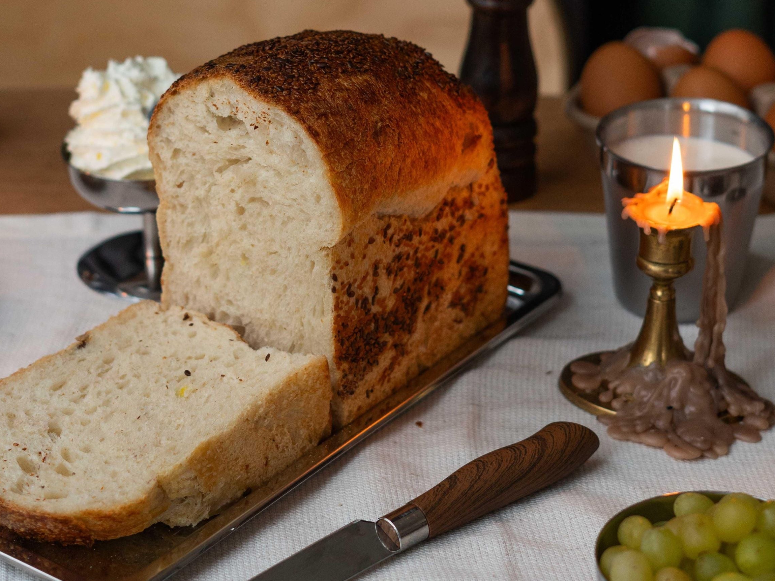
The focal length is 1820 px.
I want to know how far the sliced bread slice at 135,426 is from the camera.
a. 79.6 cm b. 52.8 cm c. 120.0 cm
a. 79.6 cm
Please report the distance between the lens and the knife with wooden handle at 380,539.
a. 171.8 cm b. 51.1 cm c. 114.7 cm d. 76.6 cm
d. 76.6 cm
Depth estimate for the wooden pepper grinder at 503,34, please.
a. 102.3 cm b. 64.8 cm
a. 102.3 cm
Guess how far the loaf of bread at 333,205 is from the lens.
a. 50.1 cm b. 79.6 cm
b. 79.6 cm
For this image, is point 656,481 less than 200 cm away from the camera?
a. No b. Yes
b. Yes
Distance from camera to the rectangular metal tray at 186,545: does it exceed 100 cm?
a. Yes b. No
b. No
